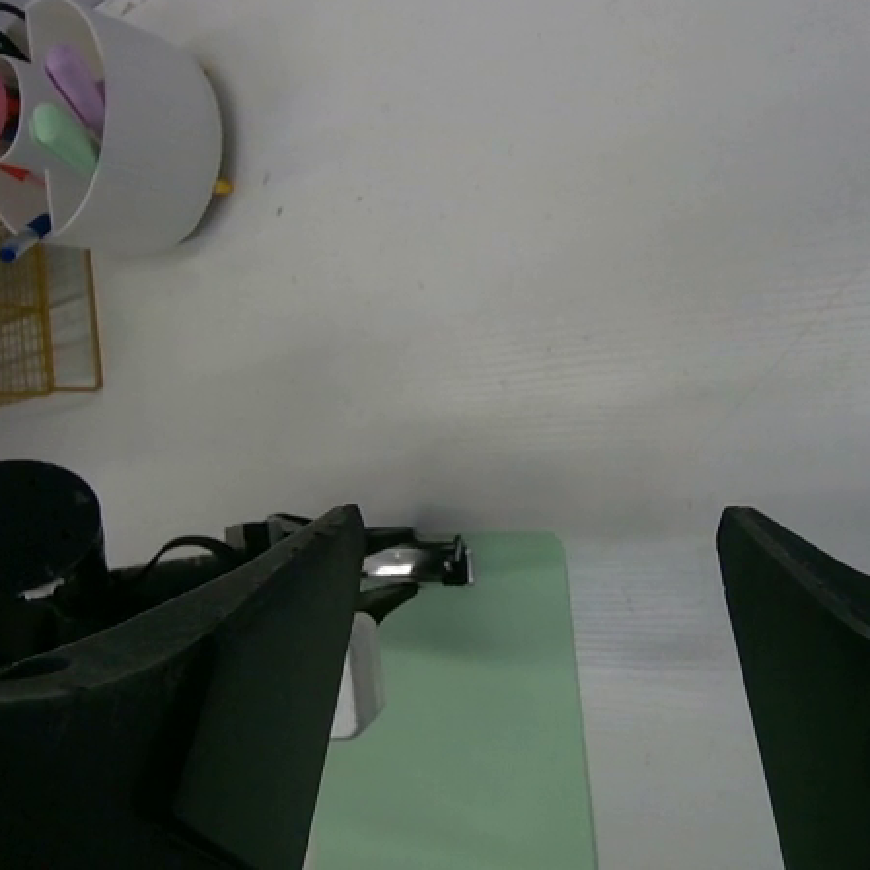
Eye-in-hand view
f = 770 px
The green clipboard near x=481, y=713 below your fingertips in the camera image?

Yep.

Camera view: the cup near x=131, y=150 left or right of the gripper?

Left.

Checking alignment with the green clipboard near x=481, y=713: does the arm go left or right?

Left.

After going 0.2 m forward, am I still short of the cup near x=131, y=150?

Yep.

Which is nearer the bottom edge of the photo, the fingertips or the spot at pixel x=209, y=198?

The fingertips.

